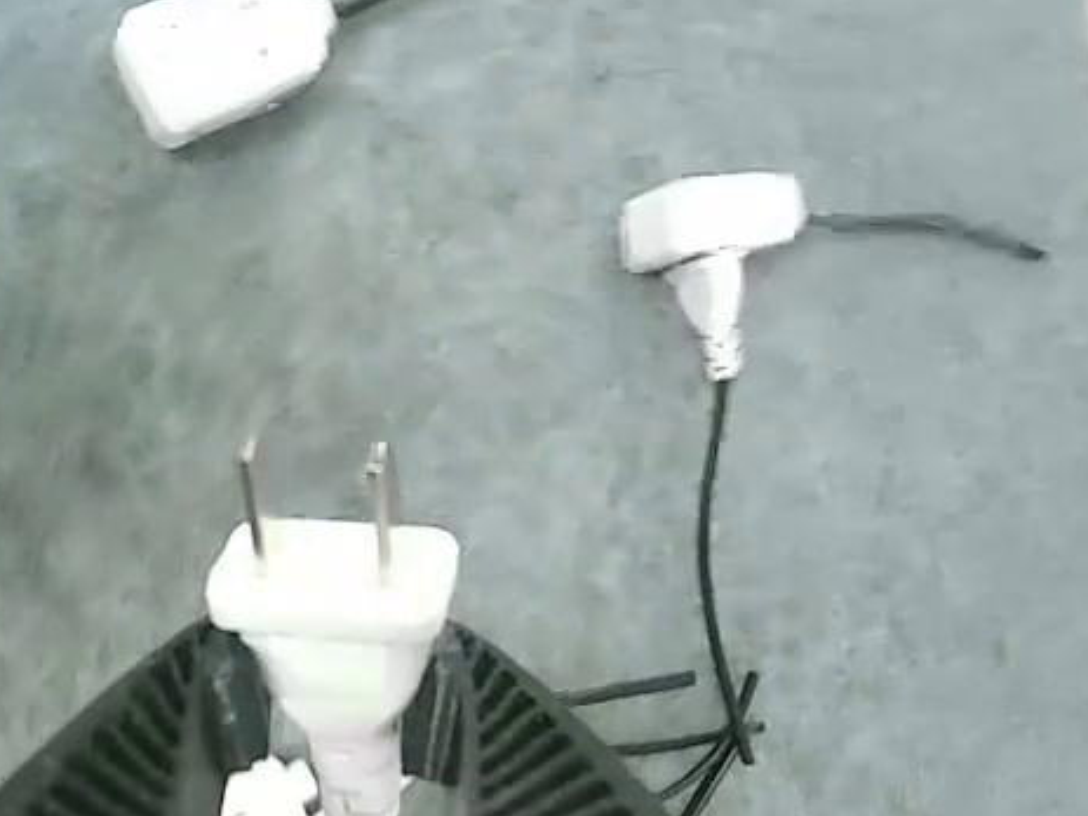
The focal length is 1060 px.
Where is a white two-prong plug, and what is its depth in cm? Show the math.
Position in the image: (332, 589)
Edge pixels: (209, 600), (428, 654)
Span in the image = sqrt((428 - 209)^2 + (654 - 600)^2) = 226 px
Real span ≈ 2.4 cm
Depth = focal length * real span / span in the image = 1060 * 2.4 / 226 = 11.3 cm
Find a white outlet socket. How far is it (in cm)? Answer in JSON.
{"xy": [215, 50], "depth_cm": 27.2}
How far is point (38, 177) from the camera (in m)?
0.28
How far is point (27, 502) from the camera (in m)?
0.28
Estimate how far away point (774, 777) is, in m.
0.37
